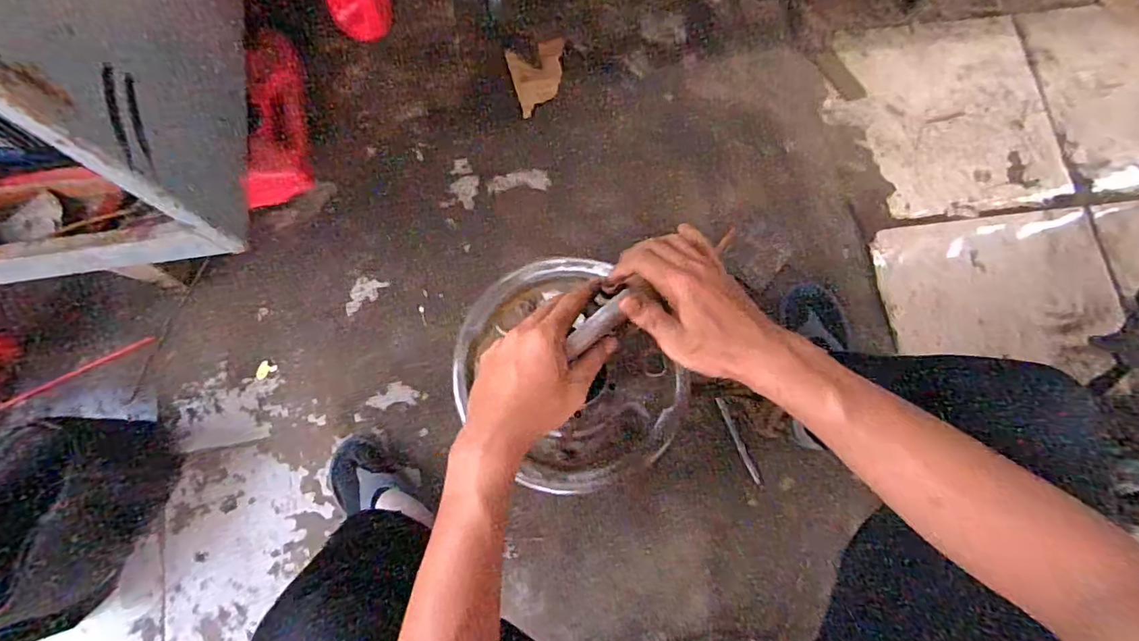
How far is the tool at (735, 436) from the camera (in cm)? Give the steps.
Opposite edges: (719, 396), (758, 486)
Real span across the line of sight ≈ 15.1 cm
Span in the image = √((758 − 719)² + (486 − 396)²) = 98 px
Focal length ≈ 540 px
Distance from the camera = focal length × real span ÷ span in the image = 540 × 15.1 ÷ 98 = 83.2 cm
